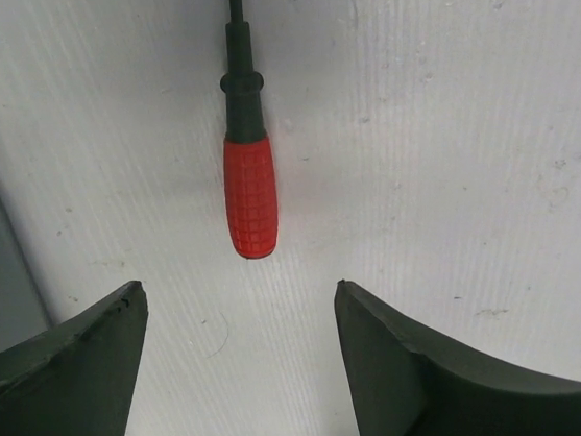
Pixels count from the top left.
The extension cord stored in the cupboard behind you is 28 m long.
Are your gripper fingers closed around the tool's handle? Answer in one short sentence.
No, they aren't closed around the handle.

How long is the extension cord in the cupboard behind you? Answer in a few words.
28 m long

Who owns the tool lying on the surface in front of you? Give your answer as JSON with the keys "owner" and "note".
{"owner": null, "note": "The photo can't show who owns the tool."}

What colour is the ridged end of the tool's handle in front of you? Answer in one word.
Red

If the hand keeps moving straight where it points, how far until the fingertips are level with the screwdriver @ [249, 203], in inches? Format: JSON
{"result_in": 2.1}

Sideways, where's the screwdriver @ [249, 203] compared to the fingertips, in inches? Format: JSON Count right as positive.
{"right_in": 0.1}

